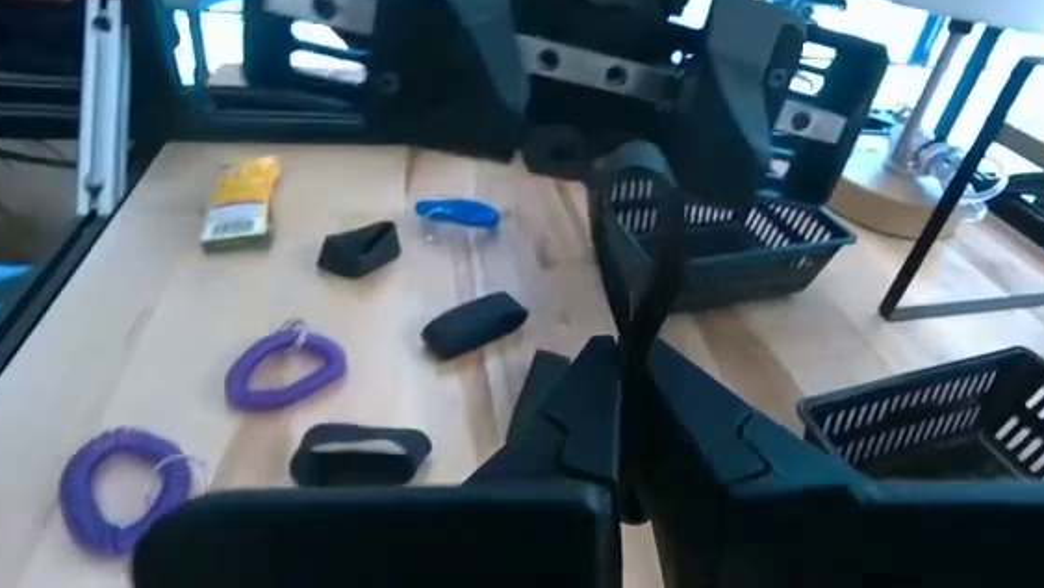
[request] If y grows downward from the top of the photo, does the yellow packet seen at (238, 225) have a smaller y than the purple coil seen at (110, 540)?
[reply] yes
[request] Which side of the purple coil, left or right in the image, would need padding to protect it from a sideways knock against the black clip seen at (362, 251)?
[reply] right
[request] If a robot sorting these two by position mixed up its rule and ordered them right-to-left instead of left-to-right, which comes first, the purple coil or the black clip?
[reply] the black clip
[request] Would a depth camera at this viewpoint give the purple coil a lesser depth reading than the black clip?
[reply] yes
